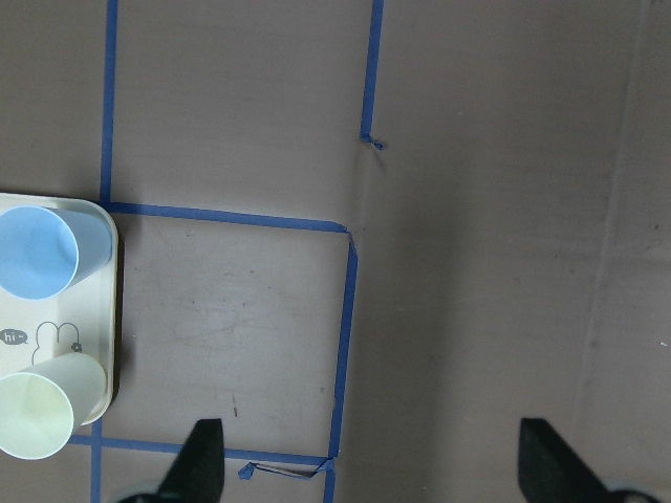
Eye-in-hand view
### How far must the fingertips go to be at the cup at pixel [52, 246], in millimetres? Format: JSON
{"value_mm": 418}

